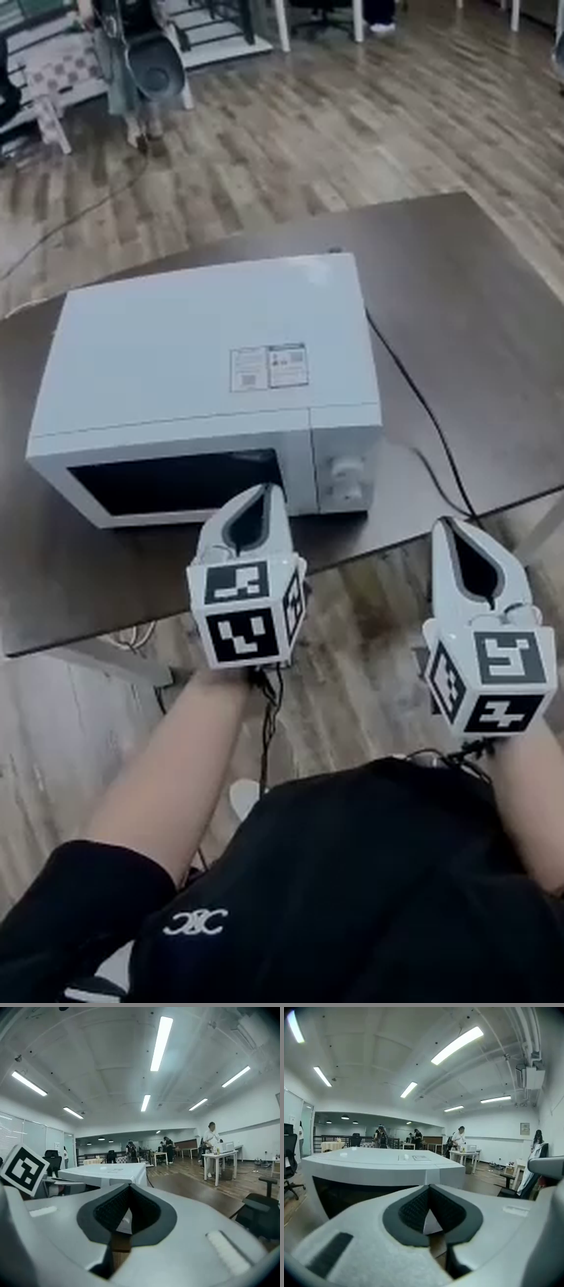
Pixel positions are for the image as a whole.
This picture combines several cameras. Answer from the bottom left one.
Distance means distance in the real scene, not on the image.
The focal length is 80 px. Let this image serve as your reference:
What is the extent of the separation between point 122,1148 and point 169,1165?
10.500ft

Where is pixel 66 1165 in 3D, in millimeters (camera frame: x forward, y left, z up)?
(3222, 3733, -1010)

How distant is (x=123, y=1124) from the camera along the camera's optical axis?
4789 millimetres

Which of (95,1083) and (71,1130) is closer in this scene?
(95,1083)

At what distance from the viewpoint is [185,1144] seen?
229.06 inches

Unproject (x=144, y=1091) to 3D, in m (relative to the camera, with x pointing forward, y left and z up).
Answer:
(3.339, -0.257, 2.511)

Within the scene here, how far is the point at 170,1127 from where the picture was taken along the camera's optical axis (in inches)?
202.63

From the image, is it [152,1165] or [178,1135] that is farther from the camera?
[178,1135]

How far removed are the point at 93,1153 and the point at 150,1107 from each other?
4.820 meters

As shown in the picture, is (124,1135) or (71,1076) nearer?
(71,1076)

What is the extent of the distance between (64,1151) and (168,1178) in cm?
480.4

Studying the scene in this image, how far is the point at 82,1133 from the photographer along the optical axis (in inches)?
173.76

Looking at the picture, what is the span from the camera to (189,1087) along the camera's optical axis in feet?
9.468

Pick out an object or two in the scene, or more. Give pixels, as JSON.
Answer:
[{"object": "microwave", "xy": [111, 1171]}]

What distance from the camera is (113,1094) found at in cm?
322.6

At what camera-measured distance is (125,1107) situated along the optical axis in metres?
4.455

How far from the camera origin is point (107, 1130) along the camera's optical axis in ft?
15.293

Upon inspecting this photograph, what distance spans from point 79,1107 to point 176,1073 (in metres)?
4.640
